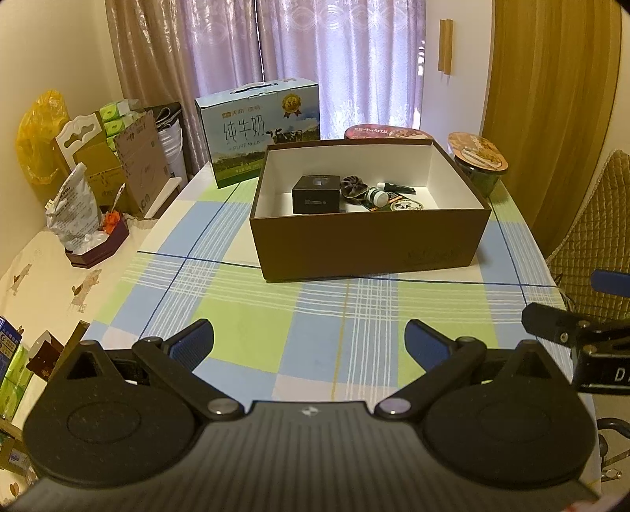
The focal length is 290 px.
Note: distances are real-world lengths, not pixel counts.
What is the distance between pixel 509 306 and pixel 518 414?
0.42 meters

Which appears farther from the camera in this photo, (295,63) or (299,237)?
(295,63)

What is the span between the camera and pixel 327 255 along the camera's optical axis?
0.42 meters

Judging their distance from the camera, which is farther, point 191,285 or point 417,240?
point 191,285

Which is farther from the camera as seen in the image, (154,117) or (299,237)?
(154,117)

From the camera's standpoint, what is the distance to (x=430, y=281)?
17.03 inches

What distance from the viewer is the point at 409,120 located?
142.1cm

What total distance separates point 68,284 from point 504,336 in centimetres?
128.5

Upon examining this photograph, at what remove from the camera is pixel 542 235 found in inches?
33.45

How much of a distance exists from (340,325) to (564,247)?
36.27 inches

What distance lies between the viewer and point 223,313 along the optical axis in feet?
1.35

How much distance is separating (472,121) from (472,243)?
530 millimetres

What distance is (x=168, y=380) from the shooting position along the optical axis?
0.07 m

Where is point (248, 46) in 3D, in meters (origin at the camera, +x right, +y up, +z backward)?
(-0.332, 1.075, -1.236)

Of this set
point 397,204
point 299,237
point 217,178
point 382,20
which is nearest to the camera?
point 299,237

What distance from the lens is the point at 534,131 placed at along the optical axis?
61.5 cm

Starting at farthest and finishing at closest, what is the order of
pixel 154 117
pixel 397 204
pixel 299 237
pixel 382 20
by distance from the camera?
pixel 154 117 → pixel 382 20 → pixel 397 204 → pixel 299 237

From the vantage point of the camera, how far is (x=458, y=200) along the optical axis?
0.46m

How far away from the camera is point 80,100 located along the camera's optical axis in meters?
1.18

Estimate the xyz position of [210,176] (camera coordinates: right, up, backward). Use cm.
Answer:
(-26.2, 19.8, -70.7)

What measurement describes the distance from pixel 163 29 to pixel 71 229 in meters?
1.22

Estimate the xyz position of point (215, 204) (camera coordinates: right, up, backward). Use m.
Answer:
(-0.212, 0.107, -0.613)

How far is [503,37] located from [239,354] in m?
0.88
